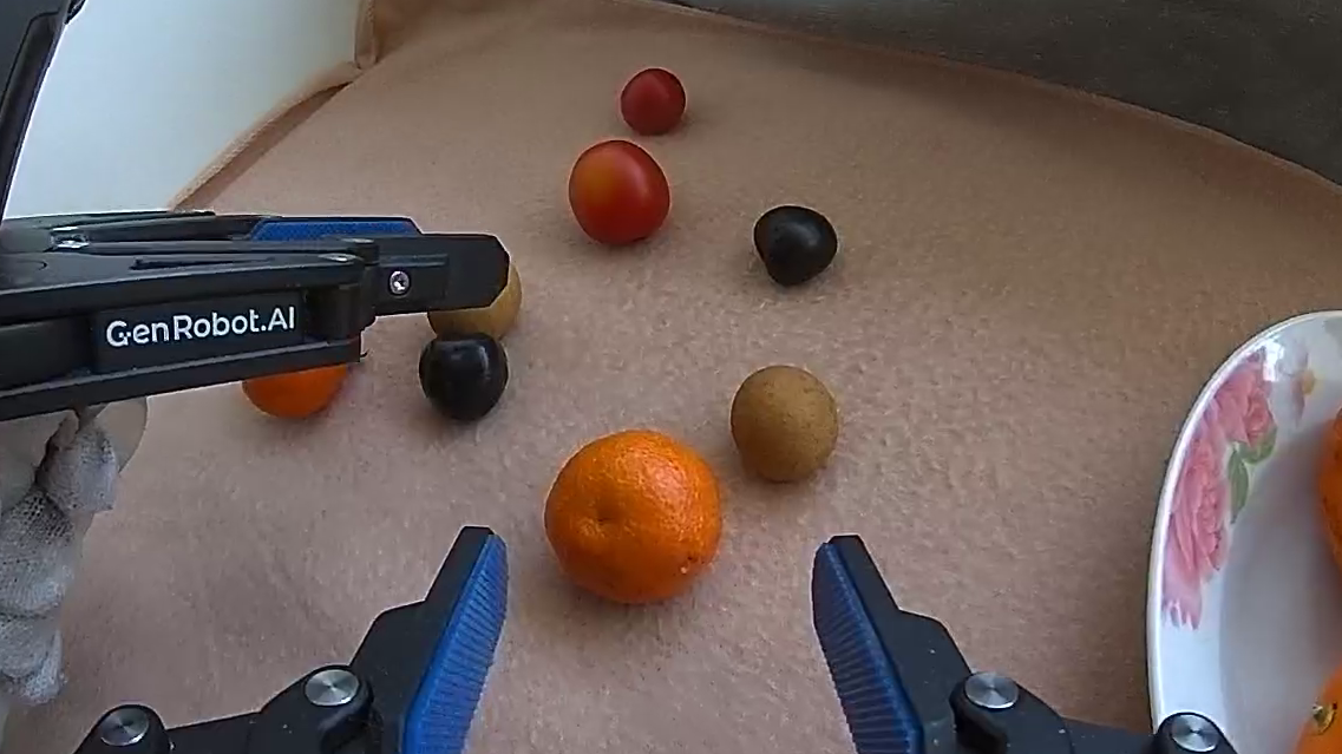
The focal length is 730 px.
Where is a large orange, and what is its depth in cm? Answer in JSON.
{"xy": [632, 516], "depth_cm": 14.0}
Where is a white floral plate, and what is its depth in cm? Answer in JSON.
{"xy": [1254, 617], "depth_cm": 11.0}
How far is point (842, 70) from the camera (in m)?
0.274
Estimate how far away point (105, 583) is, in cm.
17.6
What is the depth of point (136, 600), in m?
0.171
